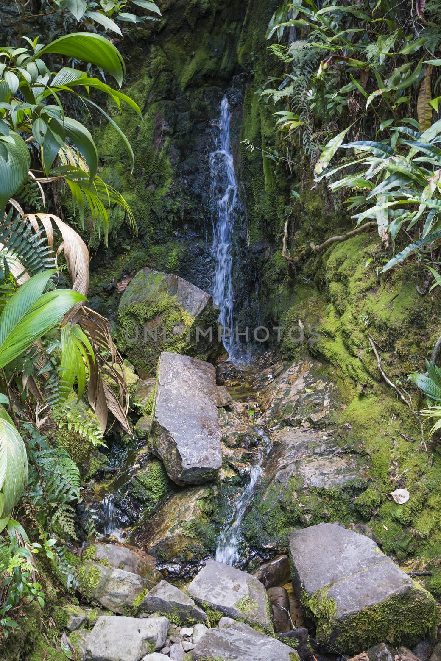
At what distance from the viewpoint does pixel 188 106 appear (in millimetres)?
7240

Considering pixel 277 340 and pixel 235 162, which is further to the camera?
pixel 235 162

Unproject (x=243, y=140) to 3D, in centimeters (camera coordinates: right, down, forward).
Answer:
(32, -262, 657)

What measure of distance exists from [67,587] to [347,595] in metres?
1.55

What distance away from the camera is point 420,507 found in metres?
3.20

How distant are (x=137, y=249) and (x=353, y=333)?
3640mm

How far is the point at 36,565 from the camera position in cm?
231

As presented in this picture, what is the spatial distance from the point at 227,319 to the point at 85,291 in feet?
12.9

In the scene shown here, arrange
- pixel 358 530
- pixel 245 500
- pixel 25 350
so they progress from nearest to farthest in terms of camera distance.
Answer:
1. pixel 25 350
2. pixel 358 530
3. pixel 245 500

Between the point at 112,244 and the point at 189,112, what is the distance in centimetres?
242

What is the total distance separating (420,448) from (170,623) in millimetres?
2010

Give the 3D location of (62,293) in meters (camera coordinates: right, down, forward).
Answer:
(-0.69, -0.16, 2.09)

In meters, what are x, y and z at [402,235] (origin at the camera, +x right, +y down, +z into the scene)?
(1.44, -0.75, 3.77)

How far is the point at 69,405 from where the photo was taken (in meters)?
2.47

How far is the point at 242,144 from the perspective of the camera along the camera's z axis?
6721mm

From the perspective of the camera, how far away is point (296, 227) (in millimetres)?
5412

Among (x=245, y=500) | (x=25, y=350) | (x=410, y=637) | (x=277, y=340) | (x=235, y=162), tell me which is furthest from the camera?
(x=235, y=162)

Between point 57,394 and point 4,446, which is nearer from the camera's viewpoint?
point 4,446

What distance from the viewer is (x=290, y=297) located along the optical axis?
5.47m

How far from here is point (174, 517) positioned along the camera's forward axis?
12.1 feet

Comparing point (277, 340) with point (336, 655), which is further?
point (277, 340)

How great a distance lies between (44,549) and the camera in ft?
8.21

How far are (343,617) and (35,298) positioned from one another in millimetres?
2273
